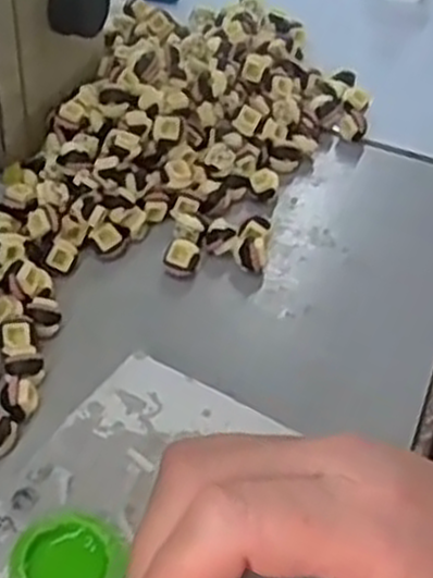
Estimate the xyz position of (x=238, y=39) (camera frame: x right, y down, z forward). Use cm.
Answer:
(1.3, -14.5, 49.9)

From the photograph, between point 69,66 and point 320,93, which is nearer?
point 69,66

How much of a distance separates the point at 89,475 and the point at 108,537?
2.9cm

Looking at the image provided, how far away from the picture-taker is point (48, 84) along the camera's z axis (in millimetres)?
435

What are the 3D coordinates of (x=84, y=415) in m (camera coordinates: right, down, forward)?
(-0.052, 0.049, 0.339)

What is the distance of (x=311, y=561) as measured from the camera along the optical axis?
211 mm

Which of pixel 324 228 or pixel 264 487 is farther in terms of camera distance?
pixel 324 228

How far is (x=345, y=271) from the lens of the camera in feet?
1.406

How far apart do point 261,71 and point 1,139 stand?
0.148m

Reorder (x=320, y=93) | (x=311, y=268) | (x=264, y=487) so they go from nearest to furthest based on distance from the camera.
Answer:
(x=264, y=487), (x=311, y=268), (x=320, y=93)

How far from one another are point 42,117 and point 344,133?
0.170 meters

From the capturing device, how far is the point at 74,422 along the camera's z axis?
0.337 metres

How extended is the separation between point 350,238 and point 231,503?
9.76 inches

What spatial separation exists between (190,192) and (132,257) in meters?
0.046

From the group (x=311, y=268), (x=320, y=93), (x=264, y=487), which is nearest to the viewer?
(x=264, y=487)

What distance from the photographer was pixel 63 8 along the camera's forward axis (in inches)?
16.30

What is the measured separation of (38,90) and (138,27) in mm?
119

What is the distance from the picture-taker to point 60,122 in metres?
0.429

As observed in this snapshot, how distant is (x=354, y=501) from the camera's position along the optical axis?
0.215 metres

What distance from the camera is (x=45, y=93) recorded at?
0.435 m

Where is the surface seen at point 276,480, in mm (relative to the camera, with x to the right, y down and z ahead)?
(15, 48, 220)

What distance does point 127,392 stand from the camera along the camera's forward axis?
347 millimetres
